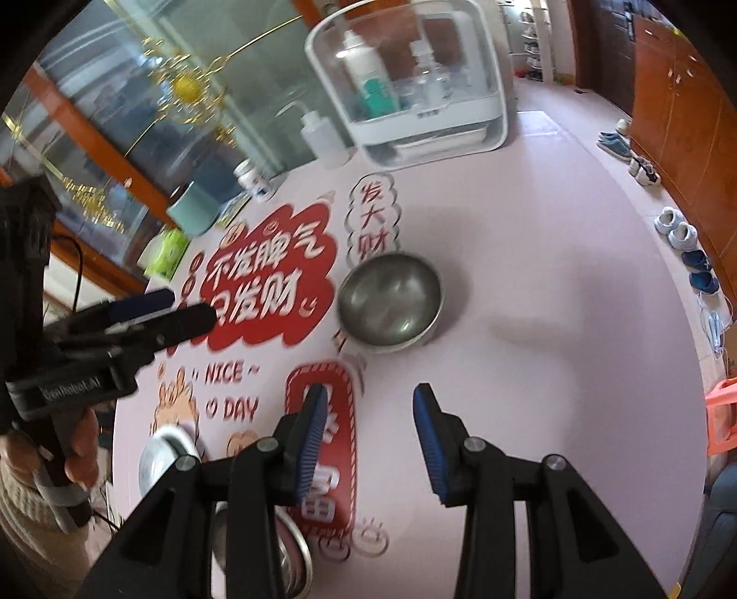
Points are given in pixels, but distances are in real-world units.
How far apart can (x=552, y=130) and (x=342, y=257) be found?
0.471m

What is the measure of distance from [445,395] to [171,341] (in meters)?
0.241

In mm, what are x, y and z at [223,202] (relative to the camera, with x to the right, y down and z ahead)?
(-419, -329, 680)

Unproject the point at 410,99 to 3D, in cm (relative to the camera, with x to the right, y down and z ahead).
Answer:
(6.0, -32.1, 32.1)

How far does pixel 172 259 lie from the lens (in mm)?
600

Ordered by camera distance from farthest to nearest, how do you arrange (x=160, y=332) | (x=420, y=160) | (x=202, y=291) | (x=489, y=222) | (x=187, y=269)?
(x=187, y=269) → (x=202, y=291) → (x=420, y=160) → (x=489, y=222) → (x=160, y=332)

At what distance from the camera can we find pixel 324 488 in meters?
0.267

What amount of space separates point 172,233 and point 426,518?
81.6 cm

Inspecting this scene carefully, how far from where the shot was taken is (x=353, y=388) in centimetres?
30.7

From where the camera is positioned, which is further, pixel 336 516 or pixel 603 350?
pixel 336 516

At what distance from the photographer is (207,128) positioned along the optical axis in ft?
1.568

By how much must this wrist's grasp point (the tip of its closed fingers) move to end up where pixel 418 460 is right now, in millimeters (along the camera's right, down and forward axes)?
(46, 104, 121)

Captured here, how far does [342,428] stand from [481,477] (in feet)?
0.819

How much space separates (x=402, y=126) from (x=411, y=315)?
0.284m

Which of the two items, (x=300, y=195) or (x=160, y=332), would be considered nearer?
(x=160, y=332)

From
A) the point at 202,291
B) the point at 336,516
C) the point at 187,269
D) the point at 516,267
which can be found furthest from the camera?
the point at 187,269

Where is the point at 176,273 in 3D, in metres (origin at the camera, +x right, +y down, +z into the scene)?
(-0.503, -0.114, 0.603)

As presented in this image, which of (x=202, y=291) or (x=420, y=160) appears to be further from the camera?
(x=202, y=291)

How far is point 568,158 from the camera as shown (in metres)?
0.325

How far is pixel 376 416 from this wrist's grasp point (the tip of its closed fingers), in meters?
0.170

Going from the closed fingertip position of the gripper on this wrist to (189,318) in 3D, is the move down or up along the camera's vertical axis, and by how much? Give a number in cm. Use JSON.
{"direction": "up", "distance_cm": 3.6}

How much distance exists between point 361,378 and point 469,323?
0.133 m

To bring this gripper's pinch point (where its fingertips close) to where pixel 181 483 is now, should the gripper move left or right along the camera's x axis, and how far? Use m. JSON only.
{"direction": "left", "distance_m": 0.054}

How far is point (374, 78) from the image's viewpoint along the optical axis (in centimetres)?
30.2

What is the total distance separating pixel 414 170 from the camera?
1.397ft

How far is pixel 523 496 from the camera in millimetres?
63

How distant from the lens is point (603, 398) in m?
0.200
